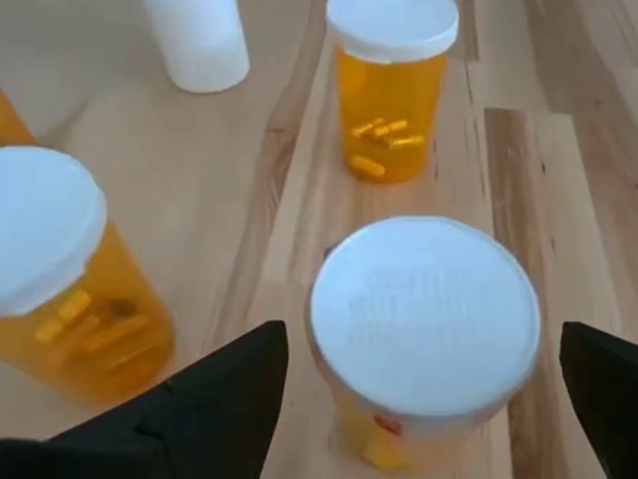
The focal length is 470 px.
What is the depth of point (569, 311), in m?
0.168
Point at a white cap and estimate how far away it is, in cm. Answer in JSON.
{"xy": [13, 207], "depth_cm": 10.1}
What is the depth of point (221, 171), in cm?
20.1
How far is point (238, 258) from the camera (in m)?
0.175
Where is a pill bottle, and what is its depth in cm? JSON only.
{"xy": [36, 287], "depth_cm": 9.5}
